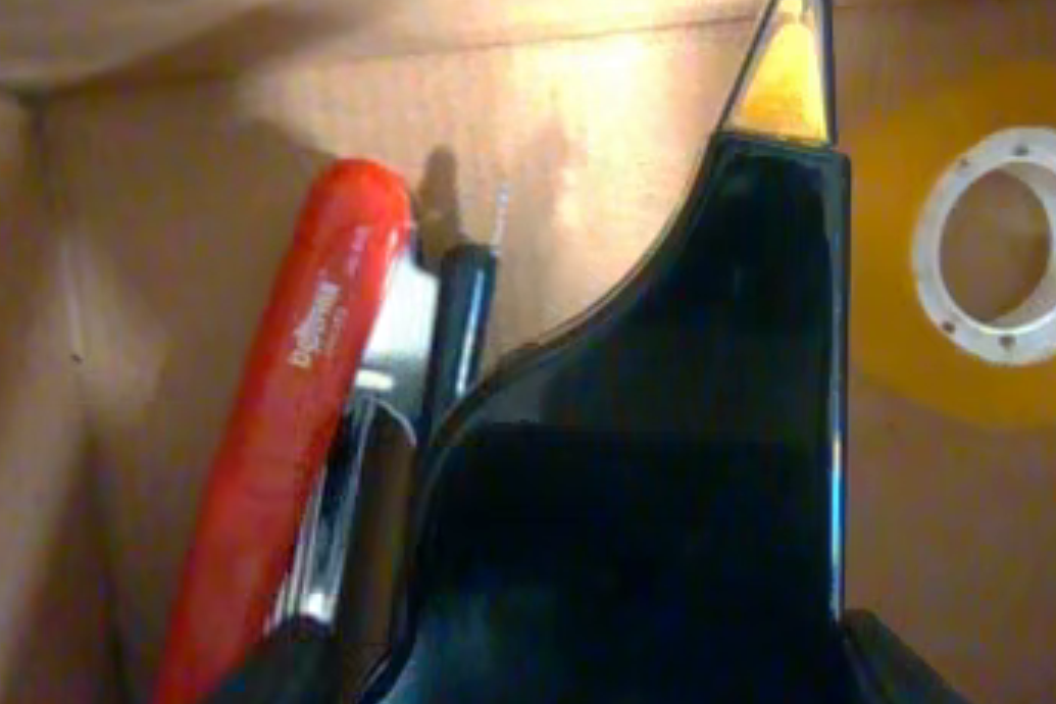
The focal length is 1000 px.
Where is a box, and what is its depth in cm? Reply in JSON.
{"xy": [26, 1], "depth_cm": 11.3}
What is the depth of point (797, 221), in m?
0.076
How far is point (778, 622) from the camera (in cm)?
7.5
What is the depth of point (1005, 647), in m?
0.178
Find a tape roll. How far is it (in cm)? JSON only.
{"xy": [1011, 368], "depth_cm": 15.6}
